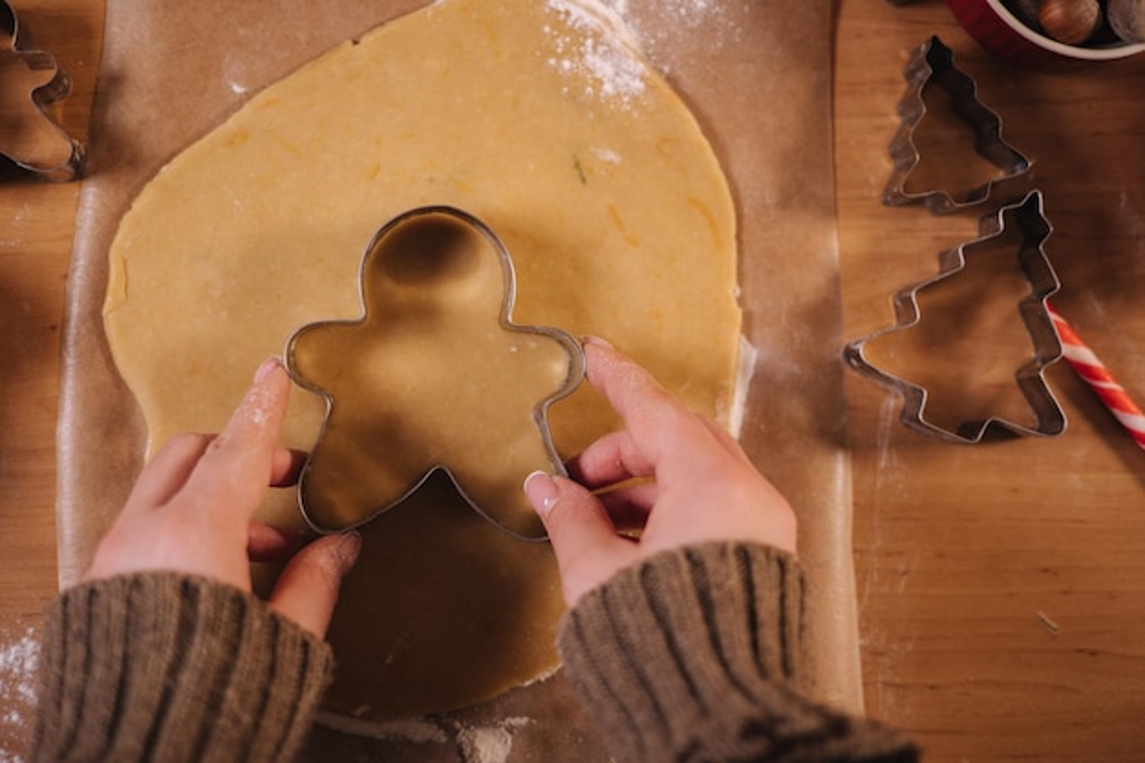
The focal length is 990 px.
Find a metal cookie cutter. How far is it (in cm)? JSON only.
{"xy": [428, 372], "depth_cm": 34.5}
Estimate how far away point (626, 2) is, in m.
0.377
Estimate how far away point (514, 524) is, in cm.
33.9
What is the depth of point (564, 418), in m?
0.355
